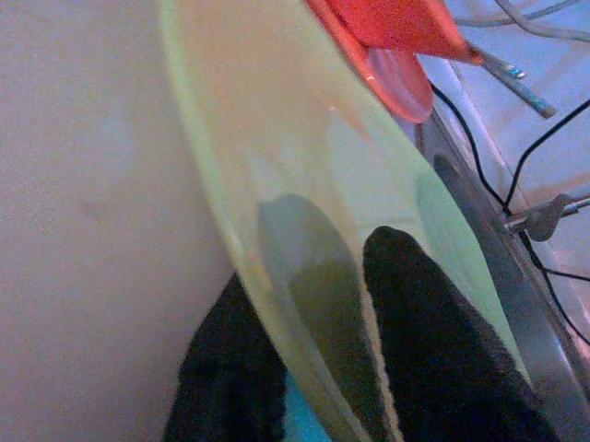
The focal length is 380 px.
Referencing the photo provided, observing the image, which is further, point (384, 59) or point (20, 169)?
point (384, 59)

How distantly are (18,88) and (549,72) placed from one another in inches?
20.51

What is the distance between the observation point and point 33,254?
0.239 feet

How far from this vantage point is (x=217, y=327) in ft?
0.220

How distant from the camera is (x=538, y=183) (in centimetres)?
52.8

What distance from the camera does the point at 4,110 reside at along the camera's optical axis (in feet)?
0.257

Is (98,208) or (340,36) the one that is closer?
(98,208)

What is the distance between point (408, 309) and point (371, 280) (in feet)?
0.058

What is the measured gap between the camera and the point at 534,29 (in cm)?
39.9

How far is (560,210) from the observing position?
46.3cm

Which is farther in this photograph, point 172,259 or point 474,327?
point 172,259

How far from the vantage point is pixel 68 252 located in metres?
0.078

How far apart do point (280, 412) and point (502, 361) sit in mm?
38

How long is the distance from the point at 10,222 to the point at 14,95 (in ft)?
0.100

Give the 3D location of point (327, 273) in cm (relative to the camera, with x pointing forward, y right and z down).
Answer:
(10.1, 0.8, 1.3)

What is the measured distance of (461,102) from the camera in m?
0.478

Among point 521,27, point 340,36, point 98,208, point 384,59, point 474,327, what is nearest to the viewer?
point 474,327

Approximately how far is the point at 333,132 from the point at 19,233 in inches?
4.66

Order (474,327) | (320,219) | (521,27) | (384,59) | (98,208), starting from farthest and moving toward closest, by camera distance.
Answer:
(521,27) → (384,59) → (320,219) → (98,208) → (474,327)

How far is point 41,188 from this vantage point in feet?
0.257

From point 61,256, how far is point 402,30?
238 mm

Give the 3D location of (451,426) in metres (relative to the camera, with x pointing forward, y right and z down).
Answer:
(0.058, 0.024, 0.032)

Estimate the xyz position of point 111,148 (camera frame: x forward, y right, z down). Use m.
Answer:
(0.093, -0.046, -0.019)
